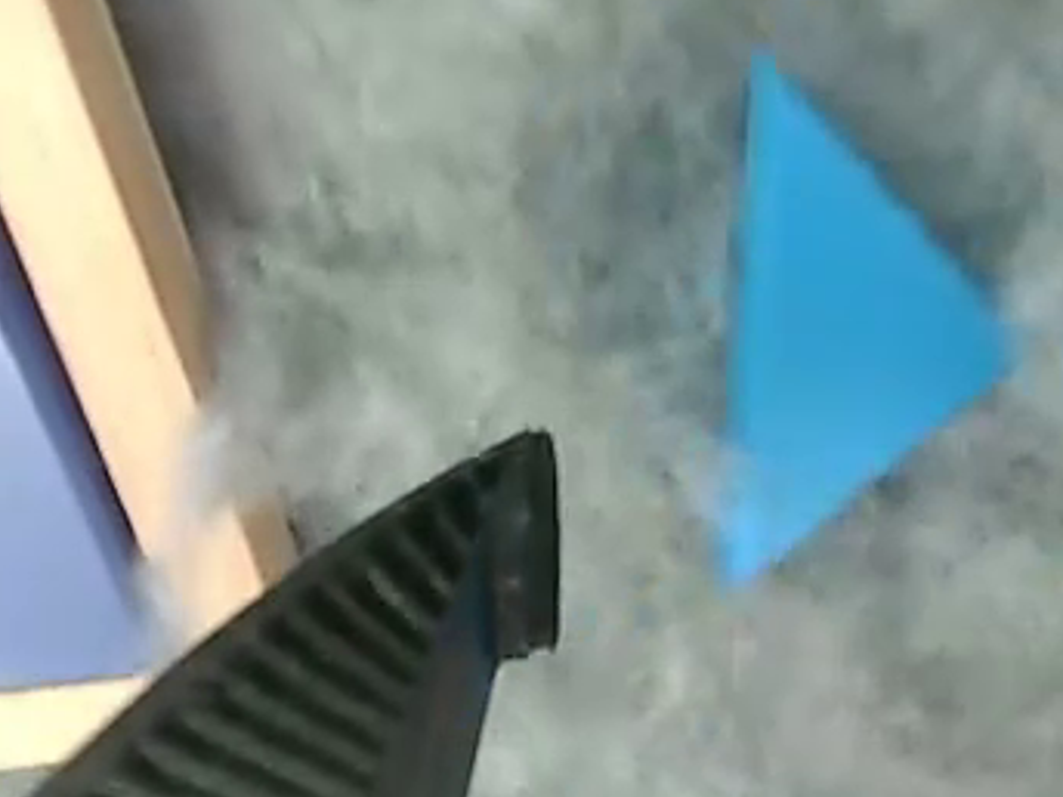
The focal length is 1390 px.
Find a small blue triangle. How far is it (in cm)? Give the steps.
Location: (863, 338)
Edges: (735, 317), (1010, 337)
Apparent size = √((1010 − 735)² + (337 − 317)²) = 276 px
Real size ≈ 2.4 cm
Distance from the camera = focal length × real size ÷ apparent size = 1390 × 2.4 ÷ 276 = 12.1 cm
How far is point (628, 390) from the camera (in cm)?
12.4
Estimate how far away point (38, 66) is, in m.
0.103
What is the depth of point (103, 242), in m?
0.110
